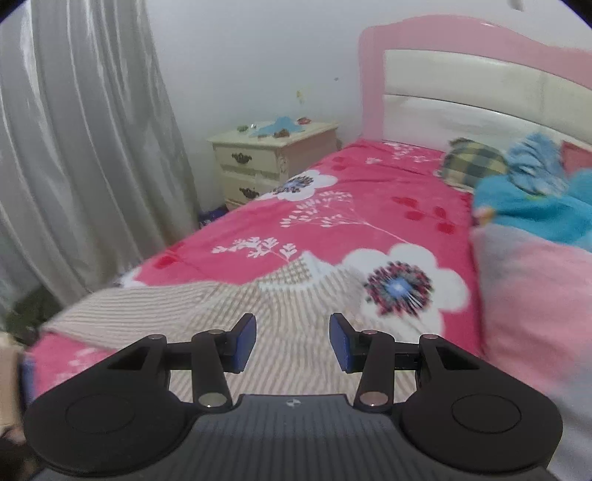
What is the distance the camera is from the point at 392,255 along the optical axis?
50.4 centimetres

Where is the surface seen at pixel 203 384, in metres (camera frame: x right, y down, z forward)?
(-0.022, 0.032, 0.062)

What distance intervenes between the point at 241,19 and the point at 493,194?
143.8 cm

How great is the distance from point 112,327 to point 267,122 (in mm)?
1264

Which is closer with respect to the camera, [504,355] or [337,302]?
[504,355]

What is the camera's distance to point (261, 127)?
1286 mm

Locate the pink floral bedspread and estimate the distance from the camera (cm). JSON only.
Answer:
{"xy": [370, 207], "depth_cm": 64.8}

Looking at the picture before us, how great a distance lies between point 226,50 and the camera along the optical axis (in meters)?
1.175

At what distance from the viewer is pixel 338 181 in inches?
30.76

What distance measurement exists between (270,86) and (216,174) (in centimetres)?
58.9

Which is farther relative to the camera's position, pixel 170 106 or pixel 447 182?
pixel 170 106

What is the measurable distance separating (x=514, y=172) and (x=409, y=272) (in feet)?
1.559

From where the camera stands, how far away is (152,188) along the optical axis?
4.111ft

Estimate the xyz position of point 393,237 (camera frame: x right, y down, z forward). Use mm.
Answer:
(205, -35, 545)

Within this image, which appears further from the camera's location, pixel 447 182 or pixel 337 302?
pixel 447 182

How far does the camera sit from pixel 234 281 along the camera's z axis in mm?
505

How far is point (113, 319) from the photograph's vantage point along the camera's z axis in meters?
0.429

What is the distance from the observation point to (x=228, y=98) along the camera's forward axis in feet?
4.415
